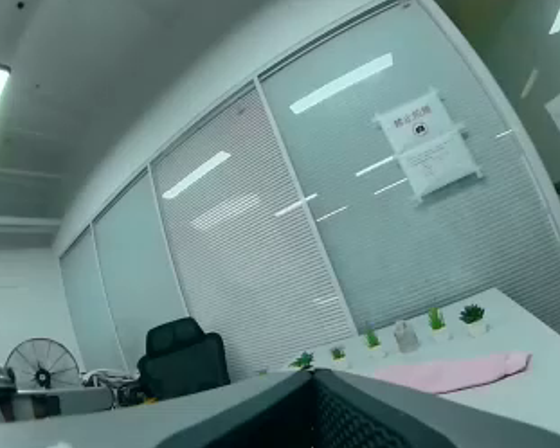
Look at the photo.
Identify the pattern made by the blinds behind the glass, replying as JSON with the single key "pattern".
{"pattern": "horizontal stripes"}
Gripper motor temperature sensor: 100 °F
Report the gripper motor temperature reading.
The gripper motor temperature reads 100 °F.
Checking: how far is point (438, 270) from my camera right now?
3.6 feet.
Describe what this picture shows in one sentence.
A tilted view of an office shows a long glass wall with blinds and taped-up paper notices, a dark office chair, a large fan, and a white table holding small potted plants and a piece of cloth.
how far away is point (258, 101) from the spot at (434, 373)
5.5 feet.
Which is closer: the spot at (434, 373), point (249, 189)?
The spot at (434, 373).
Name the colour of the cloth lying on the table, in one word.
Pink
